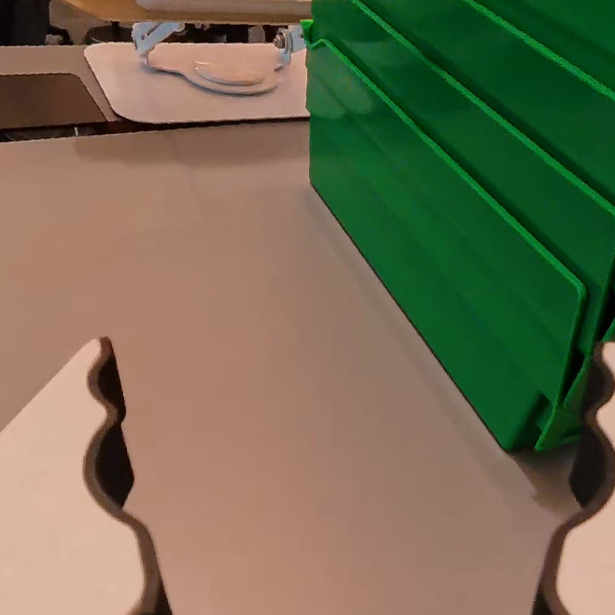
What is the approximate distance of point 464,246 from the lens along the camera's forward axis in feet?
0.878

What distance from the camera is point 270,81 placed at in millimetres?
577

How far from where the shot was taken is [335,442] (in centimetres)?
26.7

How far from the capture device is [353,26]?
0.340 metres

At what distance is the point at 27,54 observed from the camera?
575mm

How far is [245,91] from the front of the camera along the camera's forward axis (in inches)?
21.95
